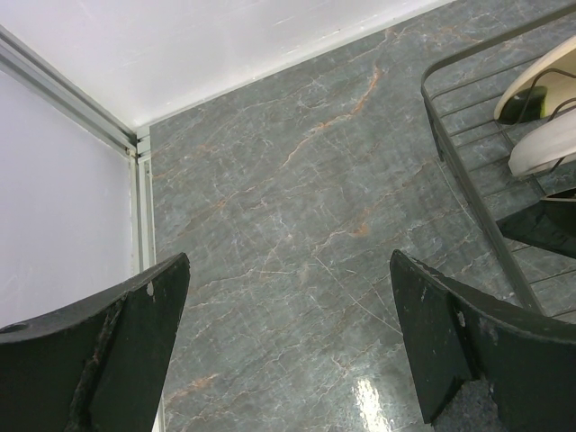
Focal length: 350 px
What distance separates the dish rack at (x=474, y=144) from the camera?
approximately 0.381 m
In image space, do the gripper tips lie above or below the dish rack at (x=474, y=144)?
below
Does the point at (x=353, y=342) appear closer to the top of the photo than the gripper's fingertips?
no
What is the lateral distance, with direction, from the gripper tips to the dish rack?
0.200 m right
